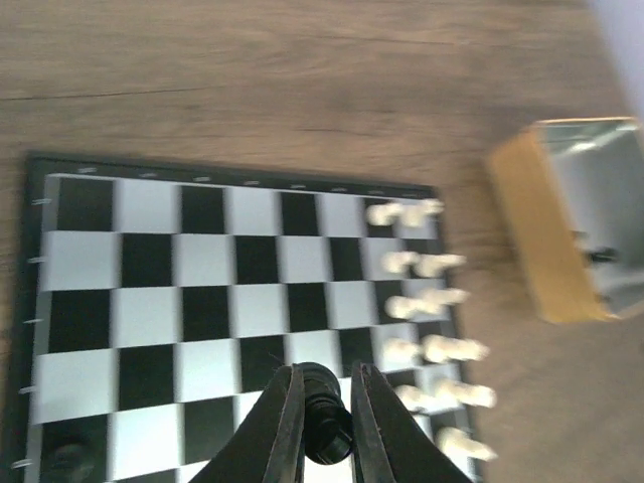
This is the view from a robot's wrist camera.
Let me know the depth of pixel 95,135. Tell me briefly. Looking through the camera, pixel 95,135 is about 243 millimetres away.
Depth-wise, pixel 428,23 or pixel 287,85: which comes first? Use a full sentence. Of pixel 287,85 and pixel 428,23, the one nearer the lens is pixel 287,85.
Find the distance between pixel 225,421 and the camera. Tell me briefly. In camera coordinates, pixel 225,421 has a depth of 219 millimetres.
How far is pixel 315,421 from me, looking through this camera? Tell me briefly. The camera's distance to pixel 315,421 comes out to 84 millimetres.
How much depth separates pixel 168,147 from pixel 413,248? Use a full sentence. Subtracting the depth of pixel 168,147 from that of pixel 413,248 gives 43 millimetres.
Determine the distance from pixel 413,248 to pixel 428,23. Tell me briefly. The straight-line distance between pixel 413,248 and pixel 428,23 is 257 millimetres.
